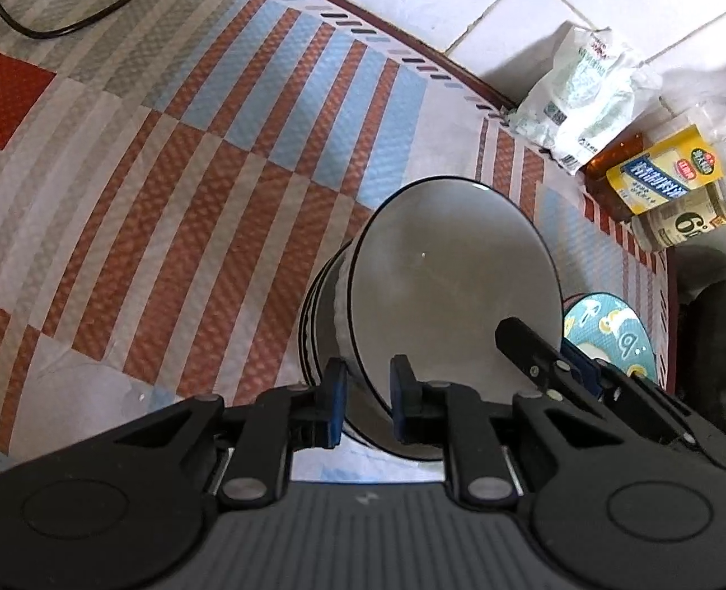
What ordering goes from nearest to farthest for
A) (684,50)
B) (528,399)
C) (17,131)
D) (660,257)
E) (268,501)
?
(268,501), (528,399), (17,131), (684,50), (660,257)

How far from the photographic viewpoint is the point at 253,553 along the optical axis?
0.158 ft

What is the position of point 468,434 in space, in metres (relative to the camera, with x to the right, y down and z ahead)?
(0.021, 0.028, 0.077)

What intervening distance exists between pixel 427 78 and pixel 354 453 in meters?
0.32

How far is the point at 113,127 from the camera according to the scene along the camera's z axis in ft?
0.67

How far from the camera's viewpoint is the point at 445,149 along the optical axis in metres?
0.32

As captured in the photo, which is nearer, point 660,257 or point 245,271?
point 245,271

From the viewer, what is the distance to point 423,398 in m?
0.10

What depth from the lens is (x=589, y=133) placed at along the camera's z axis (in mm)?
355

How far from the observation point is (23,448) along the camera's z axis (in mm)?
147

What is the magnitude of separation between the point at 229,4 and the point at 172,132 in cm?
13.9

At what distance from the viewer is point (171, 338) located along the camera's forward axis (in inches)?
7.76

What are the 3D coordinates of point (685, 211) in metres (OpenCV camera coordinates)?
(0.389, -0.095, 0.383)

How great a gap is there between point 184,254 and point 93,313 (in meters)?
0.06

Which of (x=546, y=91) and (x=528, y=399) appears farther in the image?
(x=546, y=91)

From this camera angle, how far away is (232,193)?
23.0cm

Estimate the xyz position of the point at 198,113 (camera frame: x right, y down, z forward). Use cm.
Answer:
(-10.4, -11.3, 23.1)

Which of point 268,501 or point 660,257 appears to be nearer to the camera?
point 268,501

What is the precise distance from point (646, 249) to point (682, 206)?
8.8 centimetres

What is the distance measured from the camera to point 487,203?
6.85 inches

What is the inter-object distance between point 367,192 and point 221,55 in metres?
0.15

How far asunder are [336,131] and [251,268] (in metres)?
0.12

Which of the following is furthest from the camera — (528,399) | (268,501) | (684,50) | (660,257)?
(660,257)
